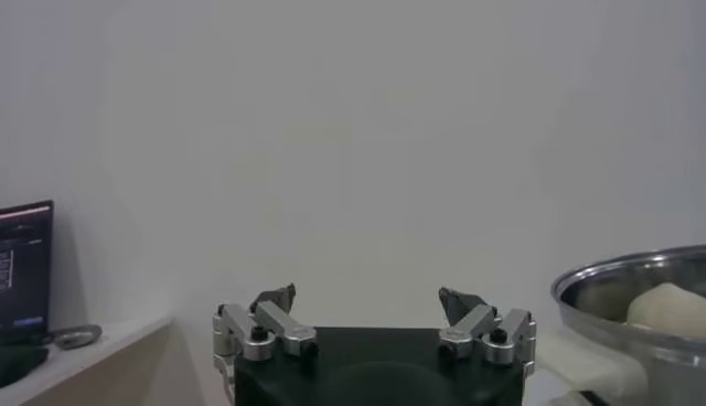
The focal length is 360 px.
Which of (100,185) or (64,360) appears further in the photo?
(100,185)

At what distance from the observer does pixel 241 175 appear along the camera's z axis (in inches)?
26.21

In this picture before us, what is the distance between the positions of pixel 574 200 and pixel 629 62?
9.86 inches

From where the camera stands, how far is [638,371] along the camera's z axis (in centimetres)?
23.3

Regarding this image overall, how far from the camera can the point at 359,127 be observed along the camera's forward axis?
651 millimetres

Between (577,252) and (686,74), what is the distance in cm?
34.4

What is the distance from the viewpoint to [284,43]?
657 millimetres

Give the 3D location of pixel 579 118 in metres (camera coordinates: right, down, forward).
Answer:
(0.389, -0.148, 0.623)

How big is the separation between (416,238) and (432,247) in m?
0.033

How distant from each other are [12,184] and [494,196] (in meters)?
0.906

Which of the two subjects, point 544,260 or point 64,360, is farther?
point 544,260

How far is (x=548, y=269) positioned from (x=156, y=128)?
75.9cm

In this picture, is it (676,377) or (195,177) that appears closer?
(676,377)

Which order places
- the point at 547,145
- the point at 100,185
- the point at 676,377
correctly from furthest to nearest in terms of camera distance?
the point at 100,185
the point at 547,145
the point at 676,377

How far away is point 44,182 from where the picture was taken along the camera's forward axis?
0.687m

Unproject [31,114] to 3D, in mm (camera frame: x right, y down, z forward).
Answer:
(-619, -172, 687)

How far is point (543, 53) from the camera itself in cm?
62.5

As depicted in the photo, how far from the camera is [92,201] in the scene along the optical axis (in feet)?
2.239

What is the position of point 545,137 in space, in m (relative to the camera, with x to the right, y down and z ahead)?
(0.332, -0.117, 0.628)

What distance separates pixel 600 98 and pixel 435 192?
32.4 centimetres

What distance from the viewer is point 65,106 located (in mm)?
683

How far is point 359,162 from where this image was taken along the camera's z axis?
65.2 centimetres

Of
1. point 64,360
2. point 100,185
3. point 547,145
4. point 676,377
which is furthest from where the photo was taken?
point 100,185
